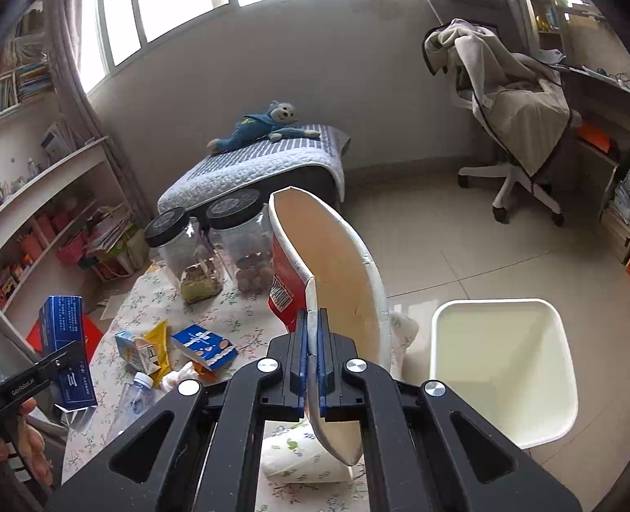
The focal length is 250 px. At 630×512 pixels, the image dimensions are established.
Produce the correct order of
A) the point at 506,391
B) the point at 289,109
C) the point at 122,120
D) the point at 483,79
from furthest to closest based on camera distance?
the point at 122,120 > the point at 289,109 > the point at 483,79 > the point at 506,391

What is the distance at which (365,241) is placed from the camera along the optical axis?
0.896 metres

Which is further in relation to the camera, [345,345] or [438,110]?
[438,110]

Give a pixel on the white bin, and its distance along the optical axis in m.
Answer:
[501, 367], 0.243 m

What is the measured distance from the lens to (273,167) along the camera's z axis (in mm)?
600

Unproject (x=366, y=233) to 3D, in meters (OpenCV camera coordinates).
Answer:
(0.192, -0.086, 0.932)

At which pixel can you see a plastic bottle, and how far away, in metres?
(134, 400), 0.250 metres

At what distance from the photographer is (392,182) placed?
3.958ft

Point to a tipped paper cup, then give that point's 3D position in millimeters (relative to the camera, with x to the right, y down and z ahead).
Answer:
(305, 457), at (-8, 185, 177)

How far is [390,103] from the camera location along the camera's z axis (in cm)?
100.3

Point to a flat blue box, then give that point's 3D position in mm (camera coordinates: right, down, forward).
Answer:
[202, 345], at (-163, 131, 326)

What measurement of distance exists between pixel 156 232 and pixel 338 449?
0.401 meters

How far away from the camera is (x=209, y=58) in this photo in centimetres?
81.6

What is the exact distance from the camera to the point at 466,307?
1.030 ft

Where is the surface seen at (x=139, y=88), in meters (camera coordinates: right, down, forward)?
(-0.898, -0.857, 0.835)

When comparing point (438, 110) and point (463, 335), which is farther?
point (438, 110)

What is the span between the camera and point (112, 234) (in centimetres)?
97.8

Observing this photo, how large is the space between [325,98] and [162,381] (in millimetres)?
1179

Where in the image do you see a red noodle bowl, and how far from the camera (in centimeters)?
(334, 273), 14.6 centimeters

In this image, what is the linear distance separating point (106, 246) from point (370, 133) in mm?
1420

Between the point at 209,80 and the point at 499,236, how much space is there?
1.394 m

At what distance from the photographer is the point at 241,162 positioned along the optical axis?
0.663 meters
